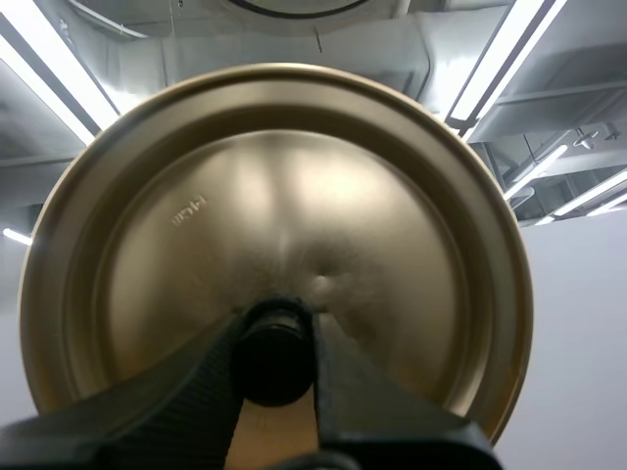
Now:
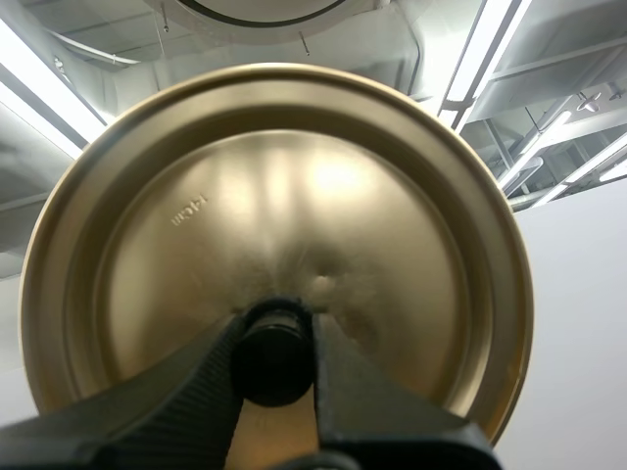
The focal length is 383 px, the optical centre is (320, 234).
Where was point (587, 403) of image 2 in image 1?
[566, 429]
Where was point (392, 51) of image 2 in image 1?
[403, 62]
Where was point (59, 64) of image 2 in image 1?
[64, 25]
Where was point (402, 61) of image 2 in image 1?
[411, 72]
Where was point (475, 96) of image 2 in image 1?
[479, 117]
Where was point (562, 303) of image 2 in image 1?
[552, 325]
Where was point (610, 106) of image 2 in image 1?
[605, 146]
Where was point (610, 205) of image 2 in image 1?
[609, 233]
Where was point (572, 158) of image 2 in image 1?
[562, 192]
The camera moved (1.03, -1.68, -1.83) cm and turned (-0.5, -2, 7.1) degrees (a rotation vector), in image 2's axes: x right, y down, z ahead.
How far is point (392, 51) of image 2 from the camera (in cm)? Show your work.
Match in image 1: (403, 62)
Lens distortion: small
Without the rotation = (403, 62) rotated by (0.5, 2, -7.1) degrees = (395, 47)
Disparity in y = 47 − 51 = -4 px, too small to triangulate
Depth by eye ≈ 186.8 cm
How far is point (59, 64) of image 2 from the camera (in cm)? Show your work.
Match in image 1: (64, 25)
Lens distortion: small
Without the rotation = (64, 25) rotated by (0.5, 2, -7.1) degrees = (58, 57)
Disparity in y = 57 − 64 = -7 px, too small to triangulate
Depth by eye ≈ 172.9 cm
